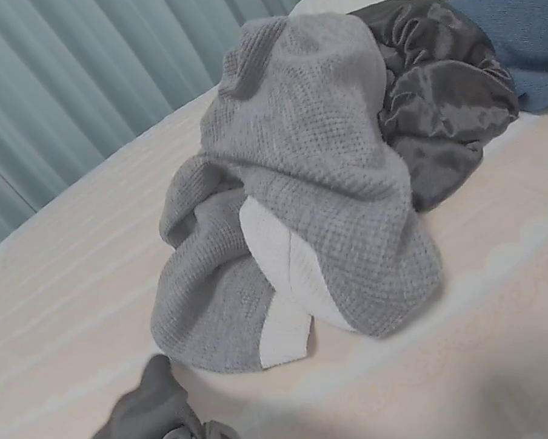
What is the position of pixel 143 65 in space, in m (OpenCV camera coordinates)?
(-0.495, -0.646, 1.160)

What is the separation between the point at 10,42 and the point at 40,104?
0.30 metres

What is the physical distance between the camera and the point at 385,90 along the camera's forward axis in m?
0.21

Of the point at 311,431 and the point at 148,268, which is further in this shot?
the point at 148,268

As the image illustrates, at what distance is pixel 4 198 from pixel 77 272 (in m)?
1.28

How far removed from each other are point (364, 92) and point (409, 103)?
0.150 ft

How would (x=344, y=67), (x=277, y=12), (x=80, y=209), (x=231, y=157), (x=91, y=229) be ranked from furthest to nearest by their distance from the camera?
(x=277, y=12) > (x=80, y=209) > (x=91, y=229) > (x=231, y=157) > (x=344, y=67)

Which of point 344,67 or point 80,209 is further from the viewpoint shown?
point 80,209

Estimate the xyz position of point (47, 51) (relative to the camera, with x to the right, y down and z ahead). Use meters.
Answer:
(-0.861, -0.724, 0.996)

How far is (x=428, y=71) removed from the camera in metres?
0.22

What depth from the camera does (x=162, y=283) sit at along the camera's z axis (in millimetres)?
205

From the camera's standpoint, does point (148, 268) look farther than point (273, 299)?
Yes

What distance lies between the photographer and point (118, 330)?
0.763 ft

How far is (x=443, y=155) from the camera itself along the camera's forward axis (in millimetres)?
203

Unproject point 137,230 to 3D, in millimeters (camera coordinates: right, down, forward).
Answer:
(-174, 11, 379)

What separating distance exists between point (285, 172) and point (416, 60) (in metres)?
0.16

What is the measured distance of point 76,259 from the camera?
1.348 feet

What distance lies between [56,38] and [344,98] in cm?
138.8

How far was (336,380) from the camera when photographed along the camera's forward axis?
139 mm

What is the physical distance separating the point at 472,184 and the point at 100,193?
0.70 metres

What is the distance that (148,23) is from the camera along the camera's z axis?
110.2cm

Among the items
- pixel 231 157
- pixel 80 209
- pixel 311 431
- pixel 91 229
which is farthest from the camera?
pixel 80 209

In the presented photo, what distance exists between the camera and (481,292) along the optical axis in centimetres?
14.5
